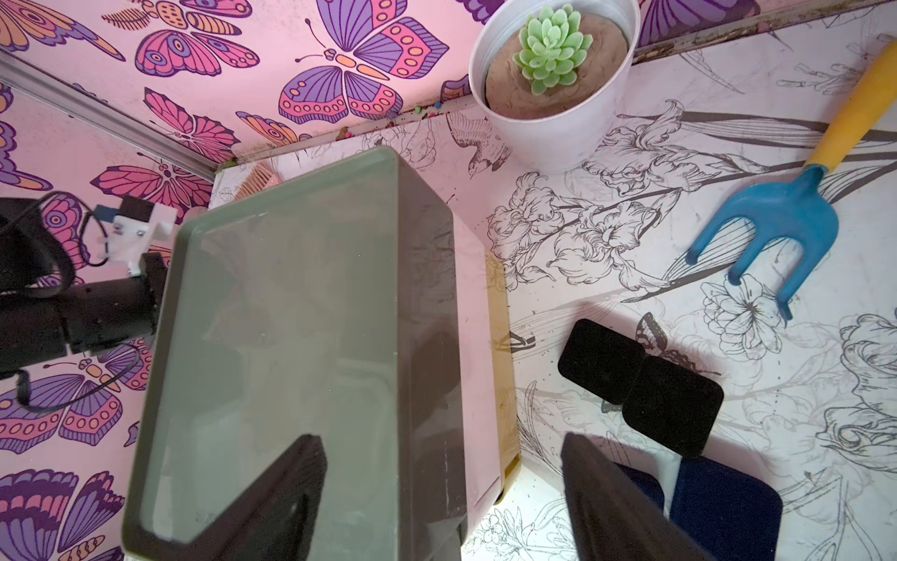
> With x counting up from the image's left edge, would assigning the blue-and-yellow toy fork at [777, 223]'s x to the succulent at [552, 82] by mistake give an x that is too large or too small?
too large
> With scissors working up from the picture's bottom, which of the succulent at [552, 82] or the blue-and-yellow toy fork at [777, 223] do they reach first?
the blue-and-yellow toy fork
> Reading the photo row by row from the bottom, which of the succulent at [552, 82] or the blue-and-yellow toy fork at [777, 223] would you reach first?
the blue-and-yellow toy fork
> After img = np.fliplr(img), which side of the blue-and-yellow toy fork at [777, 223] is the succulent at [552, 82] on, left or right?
right
